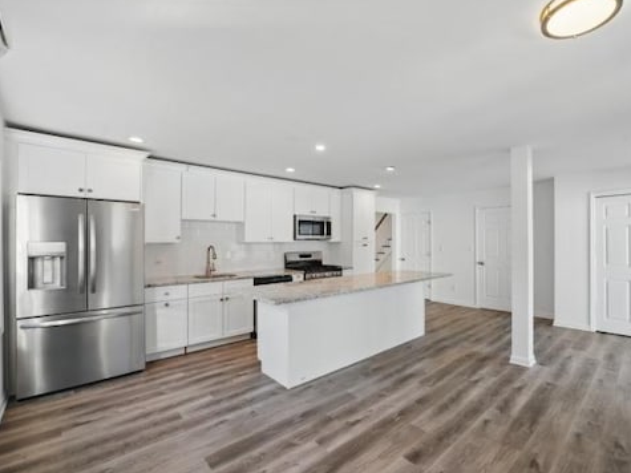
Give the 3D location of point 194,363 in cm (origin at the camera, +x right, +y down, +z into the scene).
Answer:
(-131, 143, 389)

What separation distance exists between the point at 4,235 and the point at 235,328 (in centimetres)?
241

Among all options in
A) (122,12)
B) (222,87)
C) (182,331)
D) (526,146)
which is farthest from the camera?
(182,331)

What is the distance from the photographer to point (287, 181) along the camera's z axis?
553 cm

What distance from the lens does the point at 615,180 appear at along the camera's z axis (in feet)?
13.7

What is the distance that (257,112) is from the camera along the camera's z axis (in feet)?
9.04

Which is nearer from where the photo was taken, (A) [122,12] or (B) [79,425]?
(A) [122,12]

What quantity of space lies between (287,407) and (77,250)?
7.85 ft

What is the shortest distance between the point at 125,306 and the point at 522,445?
145 inches

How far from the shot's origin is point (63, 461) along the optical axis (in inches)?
88.5

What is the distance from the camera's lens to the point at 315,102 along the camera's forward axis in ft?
8.22

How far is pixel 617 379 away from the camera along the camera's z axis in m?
2.85

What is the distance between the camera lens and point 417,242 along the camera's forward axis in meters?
7.48

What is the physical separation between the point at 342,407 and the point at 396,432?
543 mm

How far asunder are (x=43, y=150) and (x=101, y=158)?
420 mm

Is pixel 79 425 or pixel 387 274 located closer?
pixel 79 425

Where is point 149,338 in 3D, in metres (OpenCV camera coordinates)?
(-1.80, 1.14, 3.95)

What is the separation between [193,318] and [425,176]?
3.80 meters

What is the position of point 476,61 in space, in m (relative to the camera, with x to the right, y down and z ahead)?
(0.92, -0.99, 1.82)

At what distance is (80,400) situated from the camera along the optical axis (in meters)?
3.10

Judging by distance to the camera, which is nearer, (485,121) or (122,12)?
(122,12)

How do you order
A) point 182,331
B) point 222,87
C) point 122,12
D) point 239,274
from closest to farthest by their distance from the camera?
1. point 122,12
2. point 222,87
3. point 182,331
4. point 239,274

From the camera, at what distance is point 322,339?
333 cm
